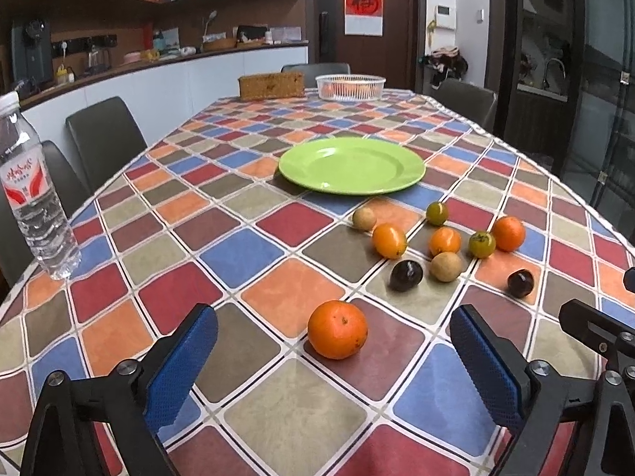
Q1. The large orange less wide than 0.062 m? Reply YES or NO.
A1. YES

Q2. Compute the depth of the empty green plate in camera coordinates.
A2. 0.442 m

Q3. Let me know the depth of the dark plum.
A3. 0.220 m

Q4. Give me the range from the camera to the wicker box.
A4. 1.018 m

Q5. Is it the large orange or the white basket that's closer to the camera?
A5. The large orange

